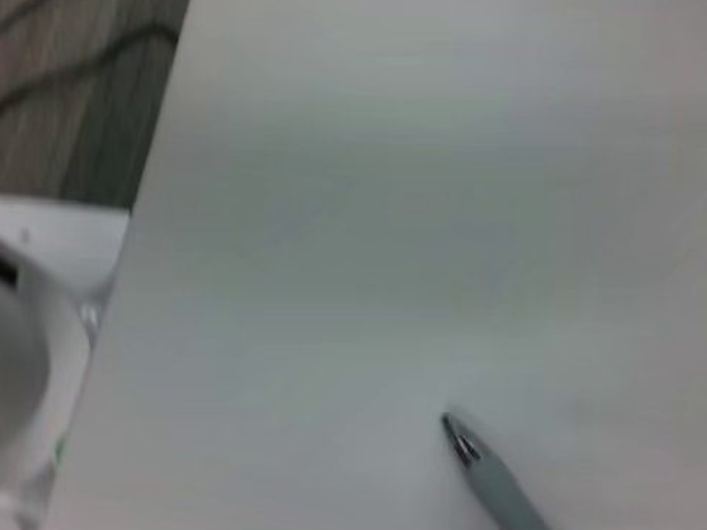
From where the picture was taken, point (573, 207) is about 27cm away.
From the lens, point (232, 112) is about 30cm away.
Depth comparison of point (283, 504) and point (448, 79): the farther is point (448, 79).
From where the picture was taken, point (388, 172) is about 28cm away.
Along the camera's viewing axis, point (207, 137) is 29cm out.
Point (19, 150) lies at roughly 138cm from the camera.
